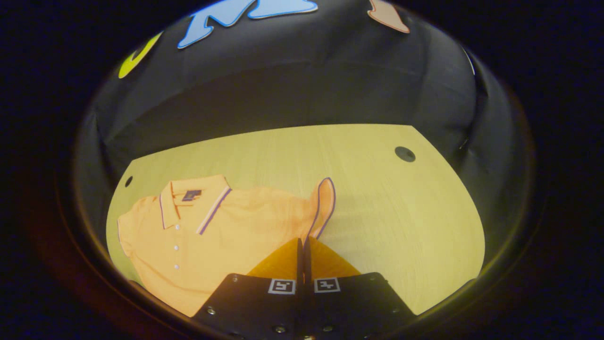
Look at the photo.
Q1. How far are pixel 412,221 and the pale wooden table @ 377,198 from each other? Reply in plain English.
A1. Estimated: 7.8 centimetres.

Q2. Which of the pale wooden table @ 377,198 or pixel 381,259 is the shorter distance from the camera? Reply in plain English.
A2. Should be pixel 381,259.

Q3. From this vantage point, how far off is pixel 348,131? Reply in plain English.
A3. That's 38.2 centimetres.

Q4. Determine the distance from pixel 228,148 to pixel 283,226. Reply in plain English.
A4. I get 27.7 centimetres.

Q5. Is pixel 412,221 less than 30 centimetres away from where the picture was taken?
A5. yes

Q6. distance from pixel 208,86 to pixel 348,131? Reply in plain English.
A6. Close to 40.0 centimetres.

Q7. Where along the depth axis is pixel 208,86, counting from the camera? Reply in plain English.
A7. Roughly 26.6 centimetres.

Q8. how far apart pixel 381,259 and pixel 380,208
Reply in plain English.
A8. roughly 9.2 centimetres

